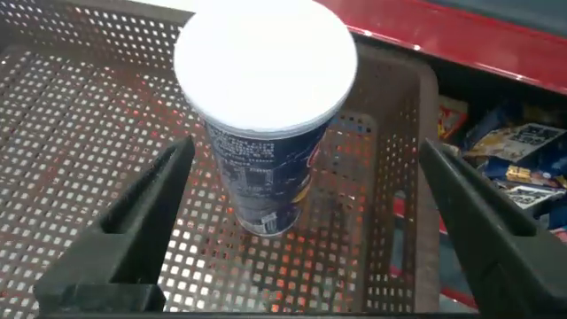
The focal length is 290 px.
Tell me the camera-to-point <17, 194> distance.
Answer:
30.1 centimeters
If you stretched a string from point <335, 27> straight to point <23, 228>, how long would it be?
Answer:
34.8 centimeters
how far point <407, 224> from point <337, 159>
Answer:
11.6 centimeters
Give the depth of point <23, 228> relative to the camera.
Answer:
28.6 centimeters
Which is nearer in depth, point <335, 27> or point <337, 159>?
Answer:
point <335, 27>
